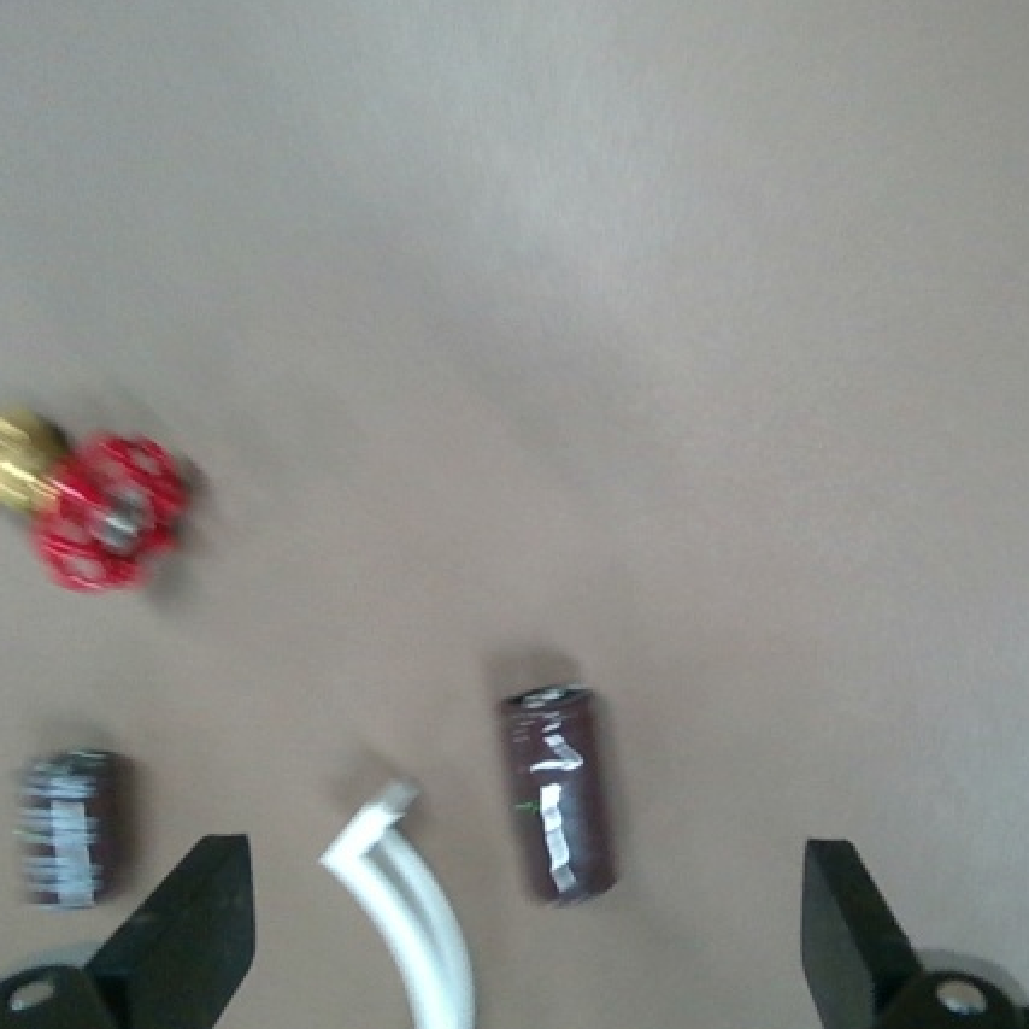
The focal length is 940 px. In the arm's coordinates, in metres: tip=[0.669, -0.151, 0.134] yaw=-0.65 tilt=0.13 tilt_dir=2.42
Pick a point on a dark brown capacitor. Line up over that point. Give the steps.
Dark brown capacitor: at (548, 724)
Where the gripper would land: (608, 694)
Gap right in the picture ≈ -0.016 m
Gap up in the picture ≈ -0.004 m
Picture right, in the arm's axes = (cos(yaw), sin(yaw)) = (cos(-0.65), sin(-0.65)) = (0.796, -0.605)
Picture up, in the arm's axes = (-sin(yaw), cos(yaw)) = (0.605, 0.796)
Move = gap right × picture right + gap up × picture up = -0.016 × (0.796, -0.605) + (-0.004) × (0.605, 0.796) = (-0.015, 0.006) m
Goal = tip + move = (0.669, -0.151) + (-0.015, 0.006) = (0.654, -0.145) m
Distance to move = √((-0.015)² + 0.006²) = 0.016 m
Lined up to begin with (within 0.02 m)? 0.016 < 0.02, so yes
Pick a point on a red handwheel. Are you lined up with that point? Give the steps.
Red handwheel: at (121, 490)
Where the gripper would land: (608, 694)
Gap right in the picture ≈ -0.145 m
Gap up in the picture ≈ 0.068 m
Picture right, in the arm's axes = (cos(yaw), sin(yaw)) = (cos(-0.65), sin(-0.65)) = (0.796, -0.605)
Picture up, in the arm's axes = (-sin(yaw), cos(yaw)) = (0.605, 0.796)
Move = gap right × picture right + gap up × picture up = -0.145 × (0.796, -0.605) + 0.068 × (0.605, 0.796) = (-0.074, 0.142) m
Goal = tip + move = (0.669, -0.151) + (-0.074, 0.142) = (0.595, -0.009) m
Distance to move = √((-0.074)² + 0.142²) = 0.160 m
Lined up (within 0.02 m)? 0.160 ≥ 0.02, so no
